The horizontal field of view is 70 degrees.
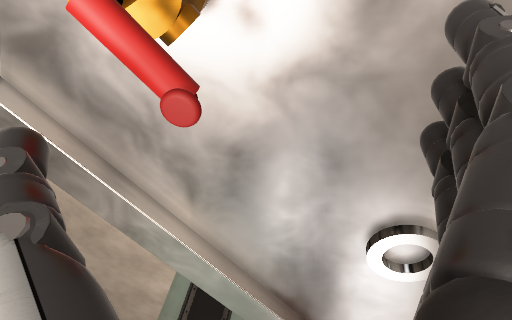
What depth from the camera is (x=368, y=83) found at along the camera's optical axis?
0.231m

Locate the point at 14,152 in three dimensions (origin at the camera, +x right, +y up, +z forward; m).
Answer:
(-0.076, 0.002, 0.114)

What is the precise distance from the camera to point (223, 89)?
9.95 inches

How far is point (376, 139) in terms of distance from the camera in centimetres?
25.6

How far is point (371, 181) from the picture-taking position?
0.923 feet

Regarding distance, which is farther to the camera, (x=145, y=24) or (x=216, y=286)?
(x=216, y=286)

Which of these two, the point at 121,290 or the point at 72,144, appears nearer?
the point at 72,144

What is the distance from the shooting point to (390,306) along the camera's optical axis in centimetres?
38.5

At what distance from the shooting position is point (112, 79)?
0.264 m

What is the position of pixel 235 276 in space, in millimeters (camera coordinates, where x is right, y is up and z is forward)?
(-21, -121, 378)

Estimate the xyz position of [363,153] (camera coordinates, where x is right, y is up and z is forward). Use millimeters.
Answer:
(79, 5, 266)

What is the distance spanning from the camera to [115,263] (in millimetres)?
2113

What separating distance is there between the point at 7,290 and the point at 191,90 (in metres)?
0.115

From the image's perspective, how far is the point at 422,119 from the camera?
0.788ft

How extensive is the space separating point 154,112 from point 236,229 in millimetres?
139

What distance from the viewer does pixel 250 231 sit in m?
0.347

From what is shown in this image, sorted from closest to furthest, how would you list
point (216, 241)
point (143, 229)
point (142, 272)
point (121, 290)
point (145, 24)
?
point (145, 24), point (143, 229), point (216, 241), point (142, 272), point (121, 290)

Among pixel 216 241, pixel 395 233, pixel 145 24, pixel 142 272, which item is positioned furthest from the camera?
pixel 142 272

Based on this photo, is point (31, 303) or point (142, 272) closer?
point (31, 303)

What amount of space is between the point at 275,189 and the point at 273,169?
0.022 metres

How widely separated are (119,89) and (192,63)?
0.064m

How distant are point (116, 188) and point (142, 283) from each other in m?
2.104

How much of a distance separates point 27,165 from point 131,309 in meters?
2.678
